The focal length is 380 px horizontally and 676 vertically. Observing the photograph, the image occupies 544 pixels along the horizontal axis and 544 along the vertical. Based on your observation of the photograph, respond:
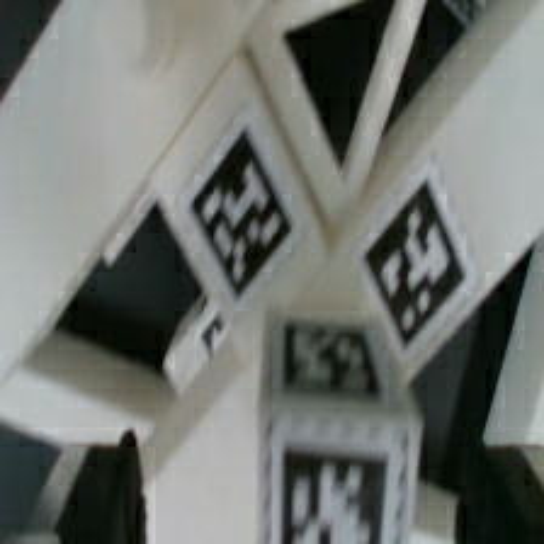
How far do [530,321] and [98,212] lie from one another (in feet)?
0.667

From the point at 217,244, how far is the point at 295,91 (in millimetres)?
32

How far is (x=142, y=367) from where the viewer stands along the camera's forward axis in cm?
21.8

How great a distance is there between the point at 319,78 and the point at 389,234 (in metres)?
0.099

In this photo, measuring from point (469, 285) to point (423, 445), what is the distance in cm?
13.3

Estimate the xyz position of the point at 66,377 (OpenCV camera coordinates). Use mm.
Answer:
(-106, 31, 195)

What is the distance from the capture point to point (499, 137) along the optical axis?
0.101m

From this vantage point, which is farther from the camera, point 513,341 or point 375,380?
point 513,341

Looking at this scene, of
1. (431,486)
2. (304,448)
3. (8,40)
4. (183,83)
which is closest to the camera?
(304,448)

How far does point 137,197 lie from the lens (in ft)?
0.352

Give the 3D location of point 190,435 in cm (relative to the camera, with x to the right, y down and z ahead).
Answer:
(-2.6, 2.9, 11.6)

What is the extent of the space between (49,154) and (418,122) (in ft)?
0.333

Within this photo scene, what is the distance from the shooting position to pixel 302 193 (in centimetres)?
10.6

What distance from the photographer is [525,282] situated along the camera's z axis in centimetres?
20.4

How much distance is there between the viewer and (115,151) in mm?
101

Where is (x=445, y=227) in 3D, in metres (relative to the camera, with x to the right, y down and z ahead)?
(0.046, -0.006, 0.104)

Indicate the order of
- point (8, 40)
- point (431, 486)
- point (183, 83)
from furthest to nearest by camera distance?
point (431, 486) > point (8, 40) > point (183, 83)

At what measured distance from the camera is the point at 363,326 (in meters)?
0.085

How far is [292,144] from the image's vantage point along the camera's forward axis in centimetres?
10.9

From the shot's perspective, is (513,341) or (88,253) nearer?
(88,253)

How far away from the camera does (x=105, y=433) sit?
0.194 metres

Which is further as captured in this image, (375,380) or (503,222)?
(503,222)

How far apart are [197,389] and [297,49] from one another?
0.110m
